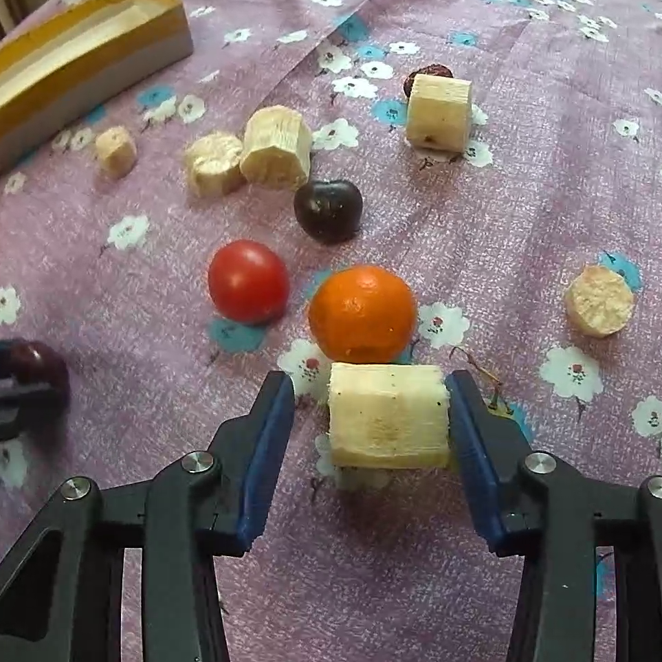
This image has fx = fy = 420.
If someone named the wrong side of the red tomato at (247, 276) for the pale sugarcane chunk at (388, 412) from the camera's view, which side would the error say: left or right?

Left.

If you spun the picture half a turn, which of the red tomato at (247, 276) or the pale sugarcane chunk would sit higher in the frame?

The pale sugarcane chunk.

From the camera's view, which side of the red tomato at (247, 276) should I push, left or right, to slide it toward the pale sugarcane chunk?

Left.

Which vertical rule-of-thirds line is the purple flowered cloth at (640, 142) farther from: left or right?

Left.

